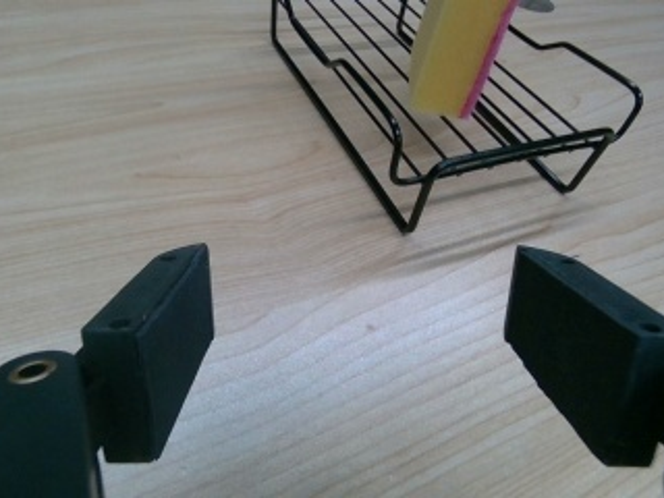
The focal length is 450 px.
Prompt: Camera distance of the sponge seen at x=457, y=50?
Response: 0.198 m

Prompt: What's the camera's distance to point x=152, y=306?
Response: 0.069 m

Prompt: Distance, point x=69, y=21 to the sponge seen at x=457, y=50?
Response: 0.260 m

